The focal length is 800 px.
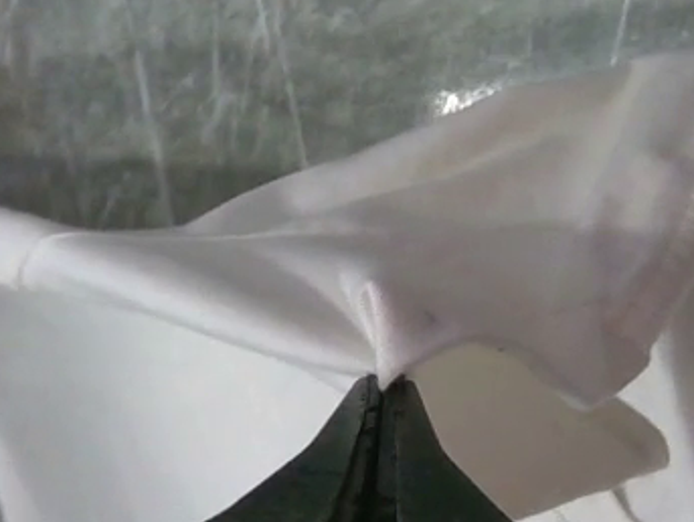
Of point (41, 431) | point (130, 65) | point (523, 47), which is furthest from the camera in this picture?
point (41, 431)

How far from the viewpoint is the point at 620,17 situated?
244 millimetres

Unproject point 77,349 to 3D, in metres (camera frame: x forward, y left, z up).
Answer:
(0.532, 0.174, -0.058)

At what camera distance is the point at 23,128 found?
51.9 cm

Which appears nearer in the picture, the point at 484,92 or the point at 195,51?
the point at 484,92

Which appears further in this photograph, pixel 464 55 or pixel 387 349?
pixel 464 55

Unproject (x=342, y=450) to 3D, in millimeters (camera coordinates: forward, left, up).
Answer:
(103, 0, -25)

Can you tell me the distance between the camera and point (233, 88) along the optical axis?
37.5 centimetres

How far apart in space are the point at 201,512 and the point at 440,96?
11.68 inches

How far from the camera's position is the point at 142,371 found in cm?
48.2

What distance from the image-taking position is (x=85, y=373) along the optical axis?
531 millimetres

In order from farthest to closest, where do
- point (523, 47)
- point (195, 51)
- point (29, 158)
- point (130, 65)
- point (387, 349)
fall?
point (29, 158), point (130, 65), point (195, 51), point (523, 47), point (387, 349)

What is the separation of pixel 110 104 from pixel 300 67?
0.150 m

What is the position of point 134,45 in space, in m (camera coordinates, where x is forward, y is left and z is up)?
(0.422, 0.108, 0.110)

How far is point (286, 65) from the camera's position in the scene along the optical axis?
348mm

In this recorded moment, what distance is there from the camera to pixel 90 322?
0.512 metres

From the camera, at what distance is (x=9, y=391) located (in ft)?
2.026

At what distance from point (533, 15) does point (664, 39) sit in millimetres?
47

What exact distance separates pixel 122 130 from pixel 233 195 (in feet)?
0.313

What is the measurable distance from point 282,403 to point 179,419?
96 millimetres

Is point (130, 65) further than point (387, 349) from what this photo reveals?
Yes

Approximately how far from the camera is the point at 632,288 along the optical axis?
18.8 centimetres

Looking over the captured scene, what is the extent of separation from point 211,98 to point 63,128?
0.465 feet
